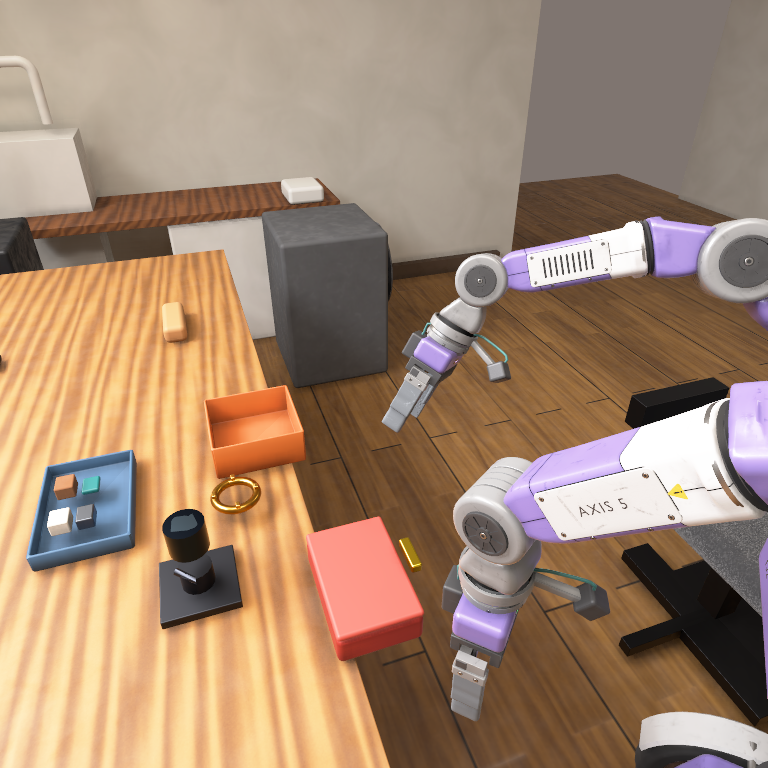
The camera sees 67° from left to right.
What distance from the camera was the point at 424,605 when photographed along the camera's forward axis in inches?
70.52

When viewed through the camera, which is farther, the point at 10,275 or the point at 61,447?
the point at 10,275

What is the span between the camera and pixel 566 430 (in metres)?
2.525

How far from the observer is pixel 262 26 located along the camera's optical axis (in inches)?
116.74

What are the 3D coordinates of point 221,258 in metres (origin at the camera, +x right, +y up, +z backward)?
(-0.600, 0.463, -2.152)

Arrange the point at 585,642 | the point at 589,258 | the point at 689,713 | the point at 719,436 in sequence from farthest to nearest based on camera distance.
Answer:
the point at 585,642, the point at 689,713, the point at 589,258, the point at 719,436

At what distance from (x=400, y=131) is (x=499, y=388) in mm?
1722

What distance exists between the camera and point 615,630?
1718mm

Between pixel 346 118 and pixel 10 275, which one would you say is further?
pixel 346 118

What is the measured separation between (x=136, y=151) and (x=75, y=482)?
255.5 centimetres

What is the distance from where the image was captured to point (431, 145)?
357.0cm

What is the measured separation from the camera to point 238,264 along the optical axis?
9.706 ft

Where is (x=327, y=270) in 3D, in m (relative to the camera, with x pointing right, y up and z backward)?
(-0.245, 0.492, -2.529)

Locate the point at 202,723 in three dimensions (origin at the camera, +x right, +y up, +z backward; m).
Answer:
(-0.236, -0.441, -0.758)

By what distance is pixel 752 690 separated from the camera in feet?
4.940

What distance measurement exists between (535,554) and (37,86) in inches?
118.03

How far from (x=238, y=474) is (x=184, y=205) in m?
2.141

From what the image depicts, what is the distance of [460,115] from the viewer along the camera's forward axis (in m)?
3.533

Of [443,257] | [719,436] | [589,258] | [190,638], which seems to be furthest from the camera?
[443,257]

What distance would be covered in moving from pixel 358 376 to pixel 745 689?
1919 mm

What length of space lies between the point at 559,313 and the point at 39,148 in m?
2.804

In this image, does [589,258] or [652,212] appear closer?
[589,258]

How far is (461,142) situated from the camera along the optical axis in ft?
11.883
